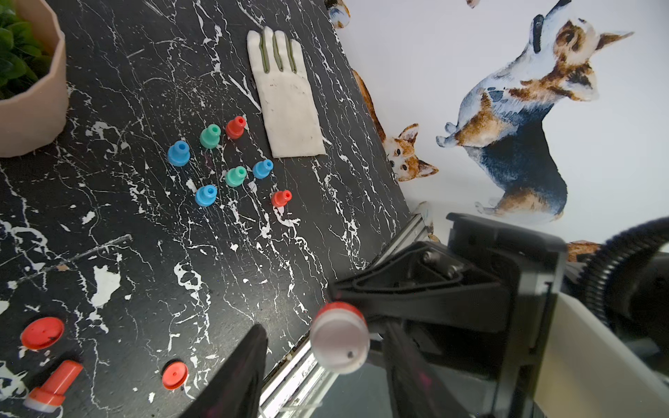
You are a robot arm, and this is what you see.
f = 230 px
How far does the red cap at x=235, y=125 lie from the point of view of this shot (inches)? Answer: 14.3
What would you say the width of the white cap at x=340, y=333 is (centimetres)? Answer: 2.5
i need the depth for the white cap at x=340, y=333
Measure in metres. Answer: 0.099
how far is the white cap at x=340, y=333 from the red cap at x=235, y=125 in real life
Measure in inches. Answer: 13.5
